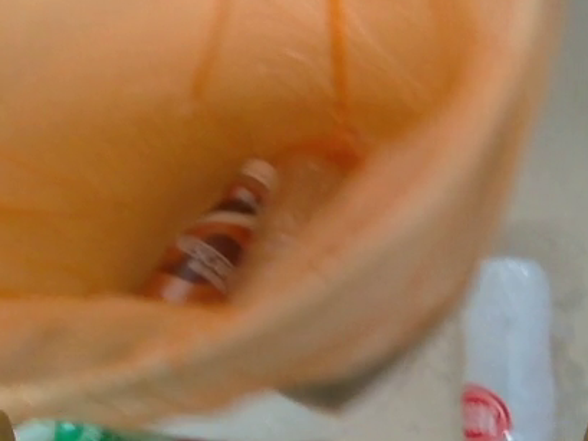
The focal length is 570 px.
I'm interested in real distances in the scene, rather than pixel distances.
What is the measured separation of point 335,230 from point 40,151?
268 millimetres

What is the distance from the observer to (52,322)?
0.130 meters

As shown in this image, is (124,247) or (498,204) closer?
(498,204)

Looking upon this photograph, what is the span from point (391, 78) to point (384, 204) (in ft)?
0.696

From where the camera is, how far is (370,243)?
0.381 feet

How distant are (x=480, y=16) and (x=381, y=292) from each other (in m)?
0.078

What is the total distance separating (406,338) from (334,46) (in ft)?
0.759

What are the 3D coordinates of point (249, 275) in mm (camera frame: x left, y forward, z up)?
(33, 417, -40)

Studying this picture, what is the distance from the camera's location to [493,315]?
1.145ft

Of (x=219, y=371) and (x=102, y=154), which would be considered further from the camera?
(x=102, y=154)

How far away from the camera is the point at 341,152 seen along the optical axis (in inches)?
16.49

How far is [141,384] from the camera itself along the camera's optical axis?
0.375 feet

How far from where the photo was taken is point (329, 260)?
115mm

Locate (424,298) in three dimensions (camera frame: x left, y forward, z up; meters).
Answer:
(-0.032, 0.139, -0.019)

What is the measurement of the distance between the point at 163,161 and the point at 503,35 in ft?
1.035

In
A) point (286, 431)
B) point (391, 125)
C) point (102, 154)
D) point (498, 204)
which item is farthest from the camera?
point (102, 154)

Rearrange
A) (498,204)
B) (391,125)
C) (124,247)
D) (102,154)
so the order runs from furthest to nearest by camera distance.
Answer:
(124,247)
(102,154)
(391,125)
(498,204)

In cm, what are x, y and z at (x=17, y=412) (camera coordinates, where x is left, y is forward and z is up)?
(5.9, 11.8, -4.1)

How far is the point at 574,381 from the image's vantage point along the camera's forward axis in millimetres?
373

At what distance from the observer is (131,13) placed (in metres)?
0.327

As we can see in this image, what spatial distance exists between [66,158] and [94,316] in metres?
0.247

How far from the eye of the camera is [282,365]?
4.84 inches

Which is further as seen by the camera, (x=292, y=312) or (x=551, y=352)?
(x=551, y=352)
